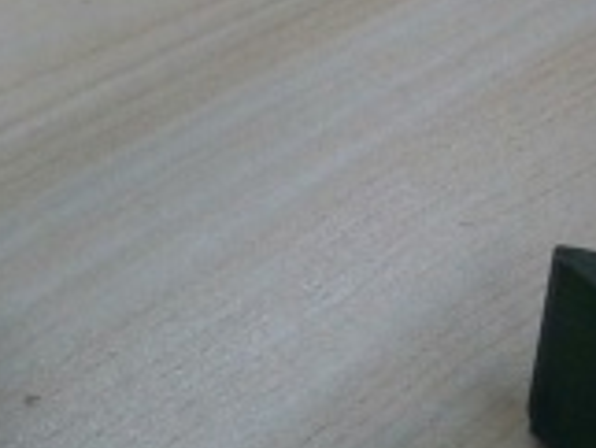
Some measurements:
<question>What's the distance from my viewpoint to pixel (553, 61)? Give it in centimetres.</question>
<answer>15</answer>
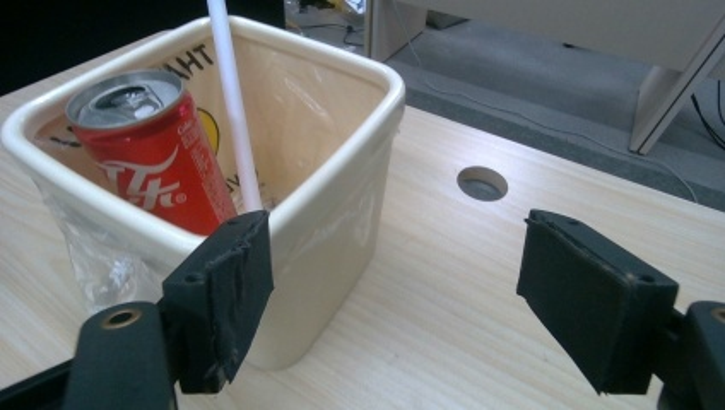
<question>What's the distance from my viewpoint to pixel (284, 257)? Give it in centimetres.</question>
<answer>15</answer>
